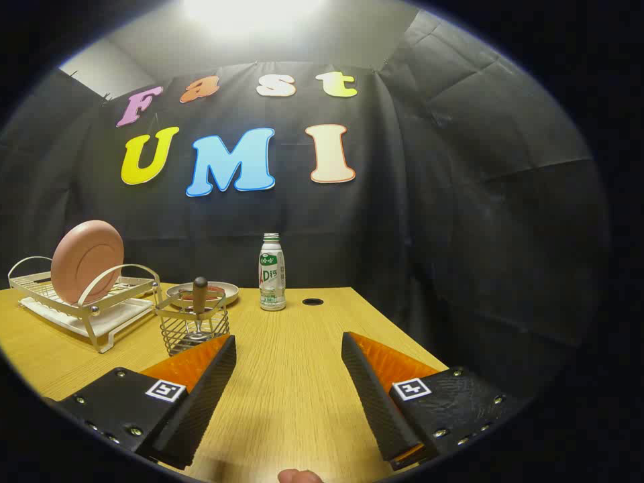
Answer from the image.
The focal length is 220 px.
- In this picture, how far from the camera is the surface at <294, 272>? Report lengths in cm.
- 73.1 centimeters
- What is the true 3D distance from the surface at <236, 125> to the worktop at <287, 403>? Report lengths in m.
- 0.975 meters
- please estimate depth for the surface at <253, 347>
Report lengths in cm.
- 28.1 centimeters
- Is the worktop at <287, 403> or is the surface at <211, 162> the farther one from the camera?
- the surface at <211, 162>
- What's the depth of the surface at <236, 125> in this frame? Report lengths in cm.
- 72.6 centimeters
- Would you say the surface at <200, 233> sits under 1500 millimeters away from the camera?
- yes
